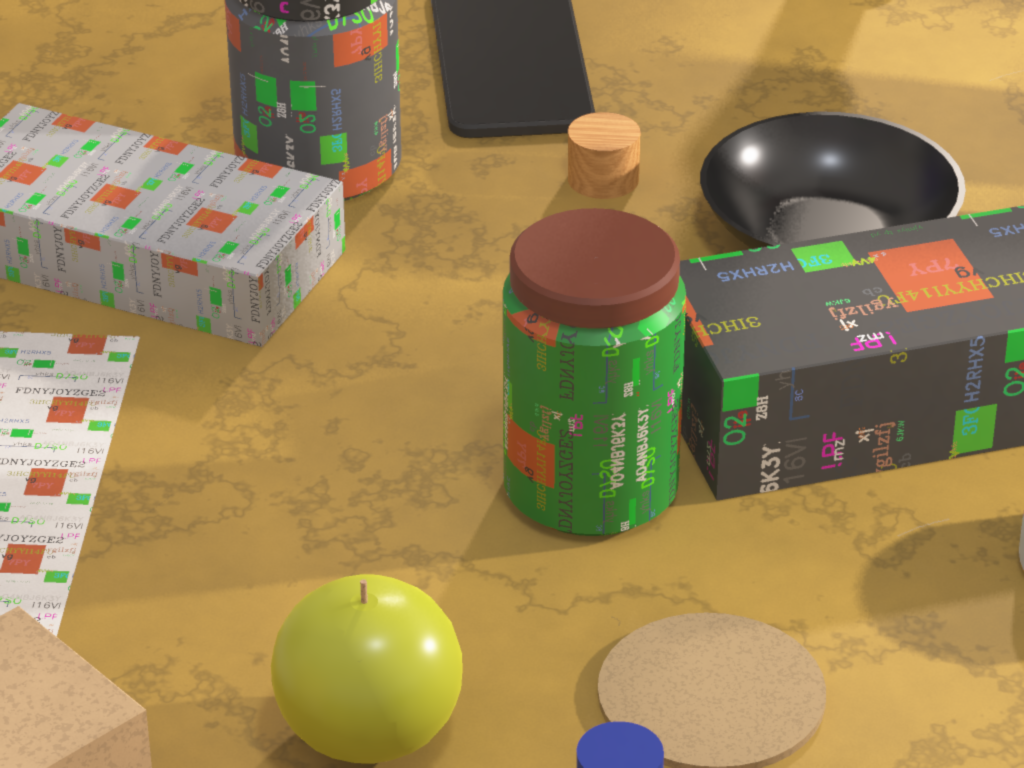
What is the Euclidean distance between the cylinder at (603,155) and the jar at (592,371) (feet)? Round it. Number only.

1

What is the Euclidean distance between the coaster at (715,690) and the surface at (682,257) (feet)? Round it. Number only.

1

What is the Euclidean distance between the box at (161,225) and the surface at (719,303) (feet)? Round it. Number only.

1

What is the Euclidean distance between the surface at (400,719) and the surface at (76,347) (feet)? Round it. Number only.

1

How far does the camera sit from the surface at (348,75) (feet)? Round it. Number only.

5

